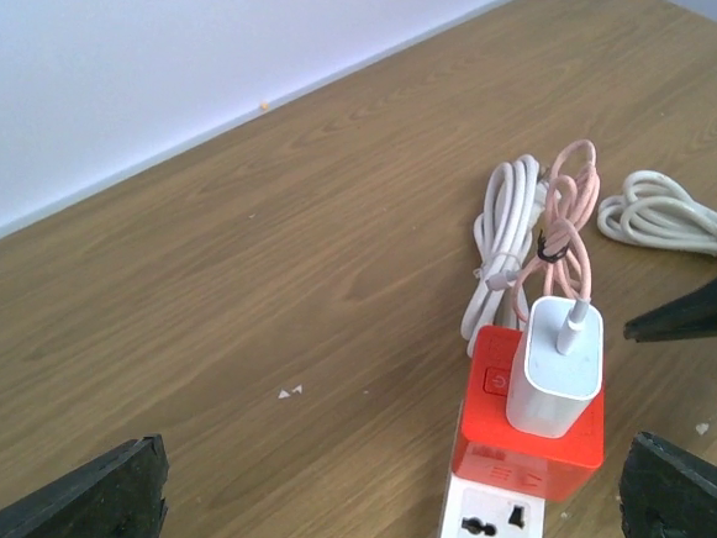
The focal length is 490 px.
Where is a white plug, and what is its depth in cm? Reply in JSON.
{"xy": [554, 386], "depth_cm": 17.0}
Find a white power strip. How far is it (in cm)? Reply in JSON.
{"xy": [491, 526], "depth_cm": 24.0}
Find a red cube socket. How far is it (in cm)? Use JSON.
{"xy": [500, 455], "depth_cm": 20.8}
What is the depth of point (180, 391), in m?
0.312
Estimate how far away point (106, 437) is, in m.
0.295
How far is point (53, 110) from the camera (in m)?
0.375
